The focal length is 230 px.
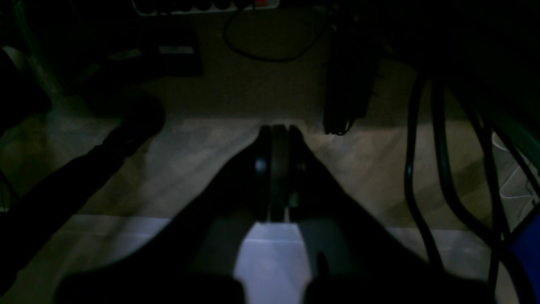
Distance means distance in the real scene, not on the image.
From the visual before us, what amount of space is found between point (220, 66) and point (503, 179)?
3.393 feet

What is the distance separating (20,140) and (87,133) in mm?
303

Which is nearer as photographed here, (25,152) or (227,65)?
(227,65)

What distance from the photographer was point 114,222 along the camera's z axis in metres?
1.096

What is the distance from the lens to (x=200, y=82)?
667mm

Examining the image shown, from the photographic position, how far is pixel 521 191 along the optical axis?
83.6 centimetres

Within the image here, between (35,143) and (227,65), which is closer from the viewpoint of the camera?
(227,65)

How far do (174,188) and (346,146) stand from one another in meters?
0.717

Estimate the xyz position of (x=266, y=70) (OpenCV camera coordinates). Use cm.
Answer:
(-2.3, -23.0, 63.2)

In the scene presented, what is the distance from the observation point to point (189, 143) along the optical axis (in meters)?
0.812

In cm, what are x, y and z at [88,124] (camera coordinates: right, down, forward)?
(-63.9, -10.3, 78.1)

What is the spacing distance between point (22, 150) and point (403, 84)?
1.380 m

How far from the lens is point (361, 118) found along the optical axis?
27.97 inches

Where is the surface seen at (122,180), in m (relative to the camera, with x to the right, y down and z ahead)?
(-0.636, 0.108, 0.957)

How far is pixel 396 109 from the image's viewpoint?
0.686 metres

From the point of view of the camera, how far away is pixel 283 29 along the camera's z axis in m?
0.562

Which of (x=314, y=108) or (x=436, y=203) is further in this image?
(x=436, y=203)

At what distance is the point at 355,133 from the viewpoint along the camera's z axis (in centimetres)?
74.5

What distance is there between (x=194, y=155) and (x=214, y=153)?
76 millimetres

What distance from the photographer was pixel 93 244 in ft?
3.555

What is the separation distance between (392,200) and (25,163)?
150.7 cm
